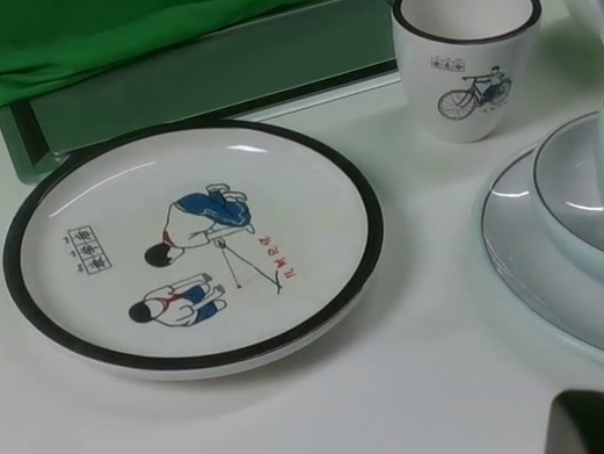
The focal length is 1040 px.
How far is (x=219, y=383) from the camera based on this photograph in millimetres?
474

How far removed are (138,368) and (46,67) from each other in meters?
0.282

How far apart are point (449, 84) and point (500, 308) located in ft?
0.422

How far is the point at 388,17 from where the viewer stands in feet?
2.331

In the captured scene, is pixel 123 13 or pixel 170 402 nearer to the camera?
pixel 170 402

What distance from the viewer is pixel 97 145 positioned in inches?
22.72

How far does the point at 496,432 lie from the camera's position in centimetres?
44.9

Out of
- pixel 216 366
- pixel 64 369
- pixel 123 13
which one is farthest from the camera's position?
pixel 123 13

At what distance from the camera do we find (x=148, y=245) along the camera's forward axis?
0.537 m

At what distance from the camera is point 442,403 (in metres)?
0.461

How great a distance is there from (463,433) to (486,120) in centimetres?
20.4

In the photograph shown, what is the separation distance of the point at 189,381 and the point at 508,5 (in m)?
0.274

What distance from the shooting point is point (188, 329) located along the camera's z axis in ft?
1.609

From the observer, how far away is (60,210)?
0.552 m

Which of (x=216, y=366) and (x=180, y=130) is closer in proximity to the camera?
(x=216, y=366)

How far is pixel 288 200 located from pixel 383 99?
122 millimetres

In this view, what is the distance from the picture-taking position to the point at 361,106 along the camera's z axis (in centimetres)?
63.9

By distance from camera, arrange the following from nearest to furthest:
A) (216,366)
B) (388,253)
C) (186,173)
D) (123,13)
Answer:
1. (216,366)
2. (388,253)
3. (186,173)
4. (123,13)

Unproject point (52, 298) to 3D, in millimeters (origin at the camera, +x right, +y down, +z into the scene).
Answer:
(-122, 35, 506)

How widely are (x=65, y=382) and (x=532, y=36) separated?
0.297 meters

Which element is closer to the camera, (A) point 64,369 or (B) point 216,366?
(B) point 216,366

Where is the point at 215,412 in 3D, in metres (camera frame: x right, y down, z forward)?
(-0.038, 0.082, 0.461)

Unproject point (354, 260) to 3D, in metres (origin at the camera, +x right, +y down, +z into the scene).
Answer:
(0.025, 0.016, 0.509)
